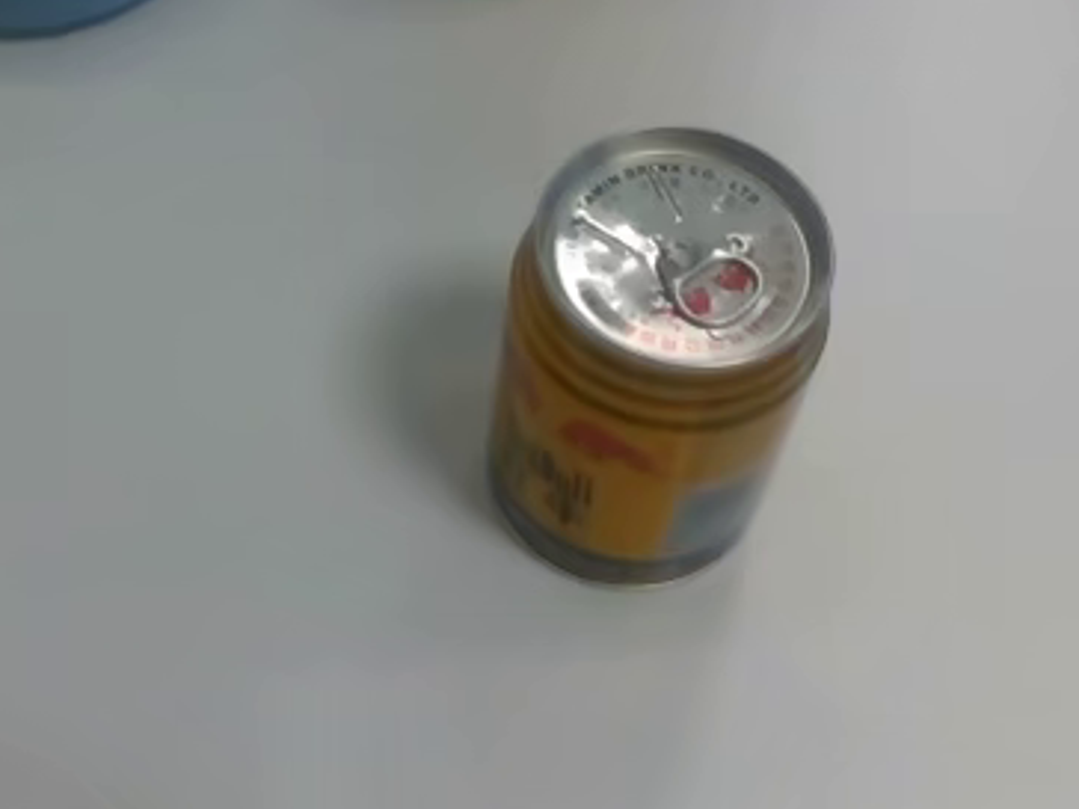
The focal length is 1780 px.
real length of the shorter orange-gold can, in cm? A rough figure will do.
10 centimetres
